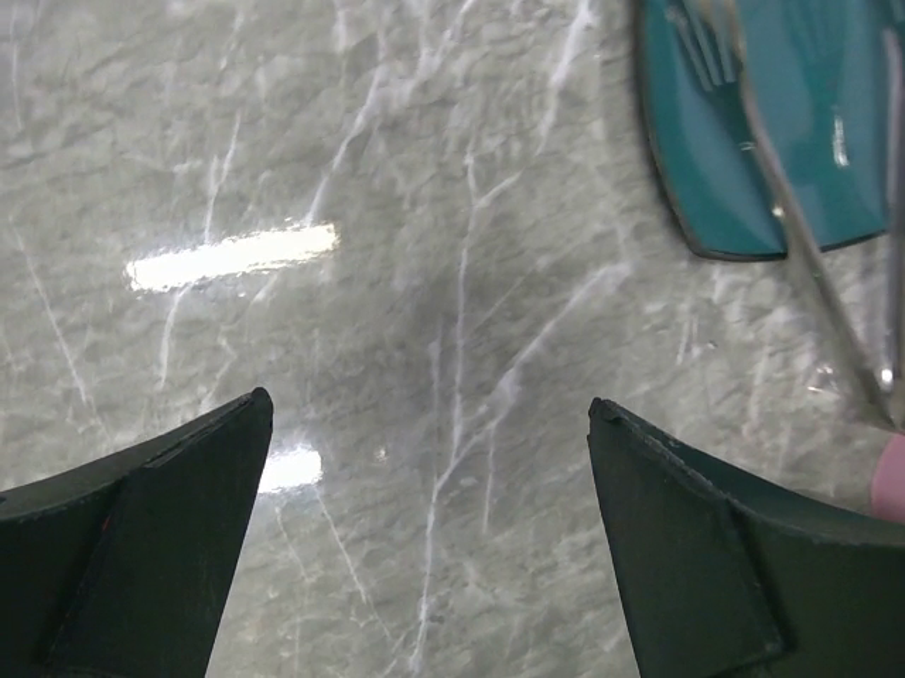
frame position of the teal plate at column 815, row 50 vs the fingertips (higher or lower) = higher
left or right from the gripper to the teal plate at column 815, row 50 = right
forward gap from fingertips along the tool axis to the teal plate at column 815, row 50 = 22 centimeters
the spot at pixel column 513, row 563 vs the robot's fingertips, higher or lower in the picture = lower
